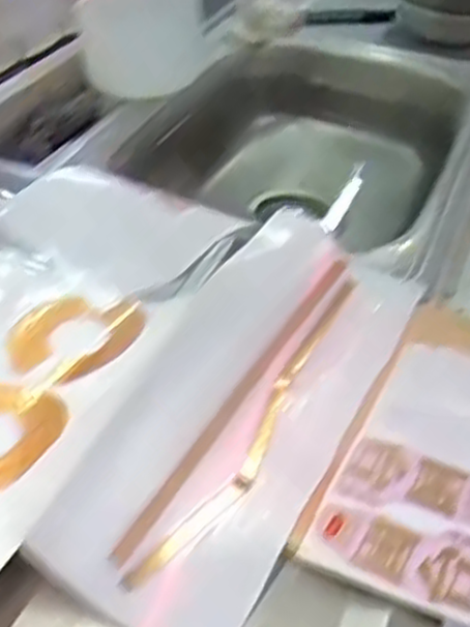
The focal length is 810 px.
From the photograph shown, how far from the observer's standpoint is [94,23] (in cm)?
79.0

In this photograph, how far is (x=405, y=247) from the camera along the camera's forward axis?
62.7cm

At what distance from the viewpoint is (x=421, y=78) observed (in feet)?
3.00

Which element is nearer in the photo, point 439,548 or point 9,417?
point 439,548

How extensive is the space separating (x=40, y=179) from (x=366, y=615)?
423 millimetres

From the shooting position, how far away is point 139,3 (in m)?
0.78

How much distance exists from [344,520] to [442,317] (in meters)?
0.19

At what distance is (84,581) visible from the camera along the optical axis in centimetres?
39.0

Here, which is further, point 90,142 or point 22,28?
point 22,28

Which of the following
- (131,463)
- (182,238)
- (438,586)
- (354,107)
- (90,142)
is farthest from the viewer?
(354,107)

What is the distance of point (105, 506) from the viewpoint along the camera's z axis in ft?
1.36

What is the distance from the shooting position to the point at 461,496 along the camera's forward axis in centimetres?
43.6

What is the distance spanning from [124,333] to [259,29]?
0.56 m

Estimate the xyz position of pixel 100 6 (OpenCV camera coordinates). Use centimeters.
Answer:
(-13.1, -30.0, 78.3)

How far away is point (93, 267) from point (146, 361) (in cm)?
14.1

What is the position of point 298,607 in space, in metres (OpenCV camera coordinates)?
(0.031, 0.140, 0.395)

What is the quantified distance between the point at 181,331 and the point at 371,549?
0.17m

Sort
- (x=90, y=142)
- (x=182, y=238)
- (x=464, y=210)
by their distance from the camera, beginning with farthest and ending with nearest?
(x=90, y=142), (x=464, y=210), (x=182, y=238)

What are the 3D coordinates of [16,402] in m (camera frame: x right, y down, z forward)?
(-0.128, 0.052, 0.481)

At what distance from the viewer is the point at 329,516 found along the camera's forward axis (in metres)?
0.42

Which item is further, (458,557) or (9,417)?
(9,417)

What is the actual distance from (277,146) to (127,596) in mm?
571

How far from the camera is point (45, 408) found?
47.2 centimetres
